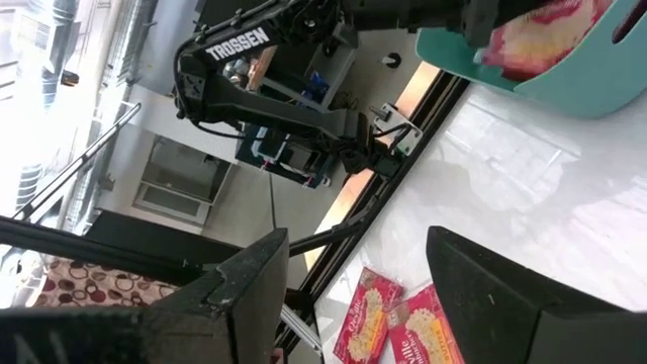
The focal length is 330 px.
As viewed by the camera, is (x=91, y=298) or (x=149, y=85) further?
(x=149, y=85)

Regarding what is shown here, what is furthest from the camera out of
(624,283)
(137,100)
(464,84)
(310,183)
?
(137,100)

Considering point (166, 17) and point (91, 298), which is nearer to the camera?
point (91, 298)

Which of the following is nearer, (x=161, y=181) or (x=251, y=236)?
(x=251, y=236)

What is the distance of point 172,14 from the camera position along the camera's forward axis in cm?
418.8

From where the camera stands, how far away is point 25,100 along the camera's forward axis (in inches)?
128.91

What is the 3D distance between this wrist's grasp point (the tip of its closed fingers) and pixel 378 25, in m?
0.316

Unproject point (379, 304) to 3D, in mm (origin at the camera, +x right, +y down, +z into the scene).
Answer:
(86, 190, 513)

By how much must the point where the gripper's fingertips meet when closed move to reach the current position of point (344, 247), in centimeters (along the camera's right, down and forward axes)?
(2.9, 11.0, 56.2)

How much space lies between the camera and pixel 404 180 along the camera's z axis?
1.949 feet

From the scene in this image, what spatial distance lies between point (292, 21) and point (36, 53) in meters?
4.086

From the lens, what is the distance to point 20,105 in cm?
326.7

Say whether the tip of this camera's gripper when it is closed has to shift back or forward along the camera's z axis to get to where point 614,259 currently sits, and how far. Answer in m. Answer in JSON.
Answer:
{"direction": "forward", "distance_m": 0.177}

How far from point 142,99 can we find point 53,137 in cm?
127.4

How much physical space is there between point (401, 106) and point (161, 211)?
17.381 ft

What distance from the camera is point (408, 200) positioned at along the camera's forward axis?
1.853 feet

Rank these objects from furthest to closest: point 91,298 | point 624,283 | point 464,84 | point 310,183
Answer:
point 310,183, point 91,298, point 464,84, point 624,283

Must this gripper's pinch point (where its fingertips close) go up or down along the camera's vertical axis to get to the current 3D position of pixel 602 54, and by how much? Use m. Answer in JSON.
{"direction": "up", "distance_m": 0.125}

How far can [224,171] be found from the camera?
528.2 centimetres

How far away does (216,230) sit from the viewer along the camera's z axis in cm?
541.7

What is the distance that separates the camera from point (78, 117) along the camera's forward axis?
390.0 centimetres

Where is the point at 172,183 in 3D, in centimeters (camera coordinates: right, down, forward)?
(-240.4, -1.0, 513.8)

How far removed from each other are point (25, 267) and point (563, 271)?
5241 millimetres

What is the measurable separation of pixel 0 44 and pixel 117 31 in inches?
46.68

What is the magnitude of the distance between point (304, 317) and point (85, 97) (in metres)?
4.428

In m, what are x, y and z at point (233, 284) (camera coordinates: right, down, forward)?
(-0.019, 0.020, 0.066)

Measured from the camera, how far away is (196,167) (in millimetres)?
5163
